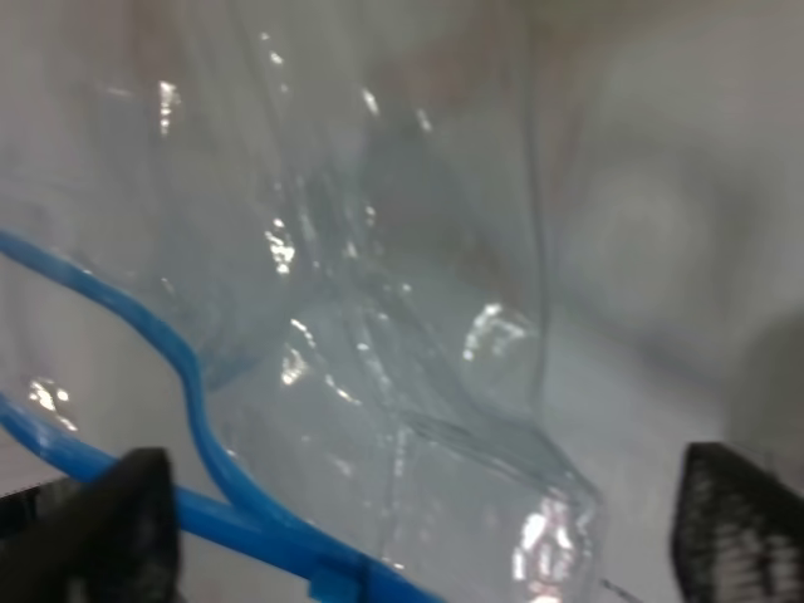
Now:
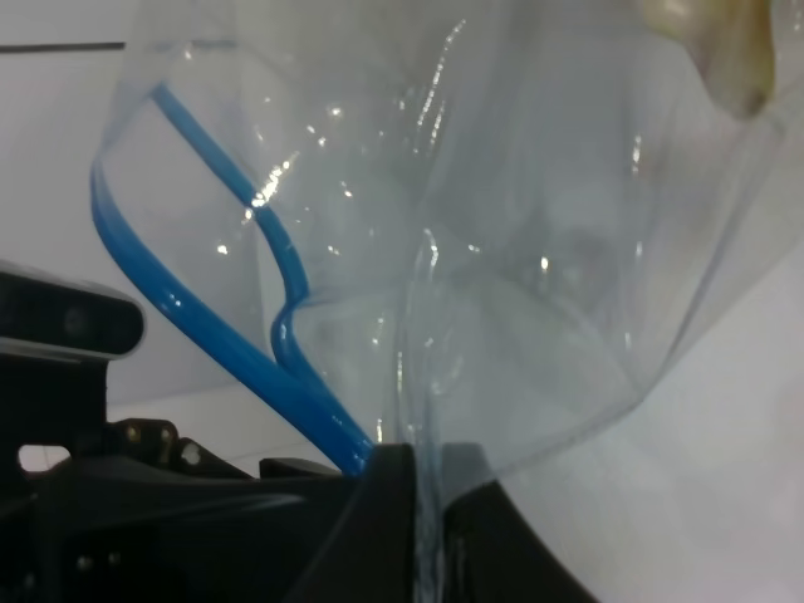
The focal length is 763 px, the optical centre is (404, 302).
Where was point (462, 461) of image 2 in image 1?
on the gripper
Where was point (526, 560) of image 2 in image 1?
on the gripper
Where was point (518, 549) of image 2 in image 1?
on the gripper
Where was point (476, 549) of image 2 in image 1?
on the gripper
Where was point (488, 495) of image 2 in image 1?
on the gripper
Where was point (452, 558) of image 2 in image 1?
on the gripper
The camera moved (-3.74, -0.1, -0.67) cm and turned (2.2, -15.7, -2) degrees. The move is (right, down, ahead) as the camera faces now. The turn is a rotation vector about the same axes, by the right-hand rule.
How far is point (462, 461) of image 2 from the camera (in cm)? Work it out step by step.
Same point in image 1: it moves with the camera, so can't triangulate
Depth ≈ 11.0 cm
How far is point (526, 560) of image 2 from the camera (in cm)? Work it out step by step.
Same point in image 1: it moves with the camera, so can't triangulate
Depth ≈ 8.6 cm
